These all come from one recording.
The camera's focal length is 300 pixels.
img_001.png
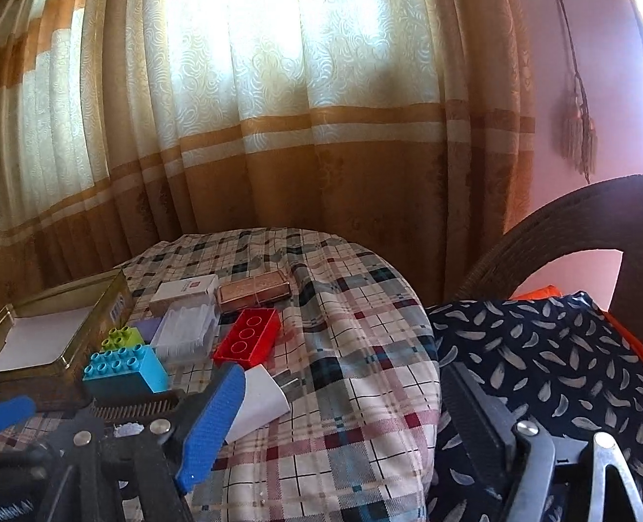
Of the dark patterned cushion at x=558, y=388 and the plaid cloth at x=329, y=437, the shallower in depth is the plaid cloth.
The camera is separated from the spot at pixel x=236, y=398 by 9.5 cm.
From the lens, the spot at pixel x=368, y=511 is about 10.0 cm away.
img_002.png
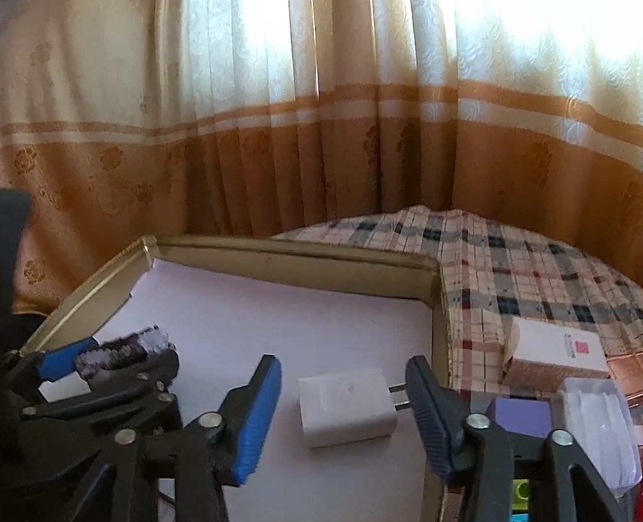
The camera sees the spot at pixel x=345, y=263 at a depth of 23.2 cm.
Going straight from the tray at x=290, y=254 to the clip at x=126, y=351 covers 14.7 cm.
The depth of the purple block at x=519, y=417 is 11.8 cm.
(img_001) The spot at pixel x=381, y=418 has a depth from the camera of 14.7 cm.
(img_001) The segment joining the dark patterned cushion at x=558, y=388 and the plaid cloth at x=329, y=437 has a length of 22.3 cm.
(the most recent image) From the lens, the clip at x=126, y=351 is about 14.5 cm away.
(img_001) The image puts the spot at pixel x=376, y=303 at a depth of 25.3 cm.
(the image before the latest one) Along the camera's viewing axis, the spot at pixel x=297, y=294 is 30.2 cm out.
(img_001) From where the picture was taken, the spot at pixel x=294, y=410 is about 17.0 cm away.
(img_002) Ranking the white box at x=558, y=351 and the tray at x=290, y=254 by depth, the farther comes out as the tray.
